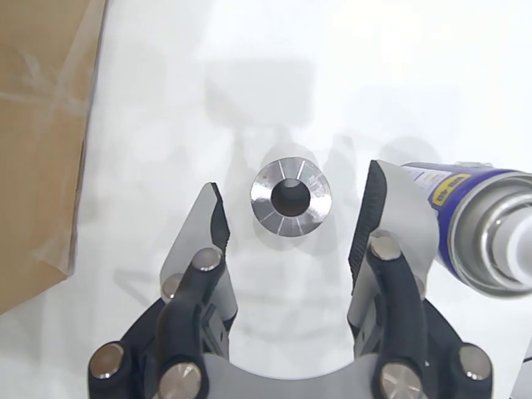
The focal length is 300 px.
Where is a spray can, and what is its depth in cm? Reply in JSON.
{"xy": [507, 234], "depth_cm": 8.5}
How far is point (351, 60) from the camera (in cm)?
17.9
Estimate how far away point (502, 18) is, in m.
0.171
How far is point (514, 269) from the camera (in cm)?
8.4
